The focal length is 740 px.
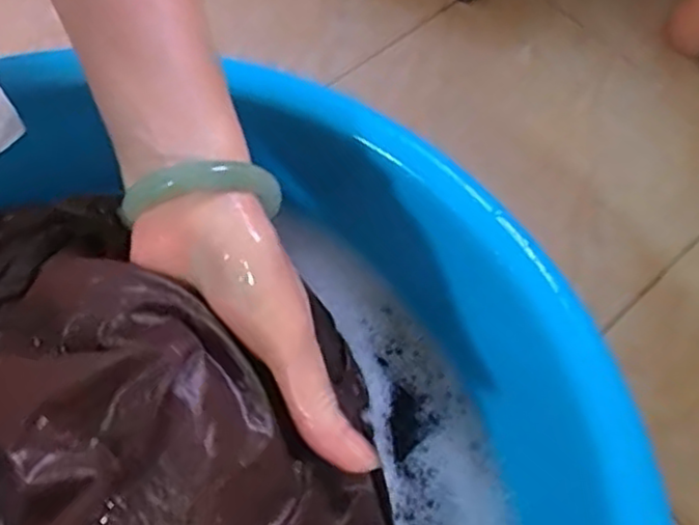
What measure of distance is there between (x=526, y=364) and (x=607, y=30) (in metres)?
0.448

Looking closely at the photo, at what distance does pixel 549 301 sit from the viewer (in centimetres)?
36.7

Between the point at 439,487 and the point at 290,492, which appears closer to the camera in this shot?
the point at 290,492

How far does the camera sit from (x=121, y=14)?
11.33 inches

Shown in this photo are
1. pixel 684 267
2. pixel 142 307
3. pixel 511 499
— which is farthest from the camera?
pixel 684 267

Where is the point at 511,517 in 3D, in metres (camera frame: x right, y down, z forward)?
(0.083, 0.132, 0.401)

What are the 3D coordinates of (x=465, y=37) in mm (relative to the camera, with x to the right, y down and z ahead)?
(106, -209, 680)

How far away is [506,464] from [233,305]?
0.195 meters

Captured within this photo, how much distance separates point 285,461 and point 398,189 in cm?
17.5

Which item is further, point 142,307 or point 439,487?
point 439,487

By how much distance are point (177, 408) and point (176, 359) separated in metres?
0.017

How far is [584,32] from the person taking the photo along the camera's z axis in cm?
69.3

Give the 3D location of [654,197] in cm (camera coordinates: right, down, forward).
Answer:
(24.8, -5.4, 62.0)

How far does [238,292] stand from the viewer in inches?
11.43

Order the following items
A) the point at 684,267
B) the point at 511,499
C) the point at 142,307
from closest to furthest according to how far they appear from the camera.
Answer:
the point at 142,307 → the point at 511,499 → the point at 684,267

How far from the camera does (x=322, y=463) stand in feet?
0.965

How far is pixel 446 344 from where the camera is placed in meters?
0.434

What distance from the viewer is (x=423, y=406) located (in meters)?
0.427

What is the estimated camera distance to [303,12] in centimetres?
65.7

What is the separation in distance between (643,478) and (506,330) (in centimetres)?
9.0

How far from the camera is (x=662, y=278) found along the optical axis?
1.946 feet

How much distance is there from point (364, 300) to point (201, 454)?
20.9 cm

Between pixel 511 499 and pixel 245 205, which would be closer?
pixel 245 205
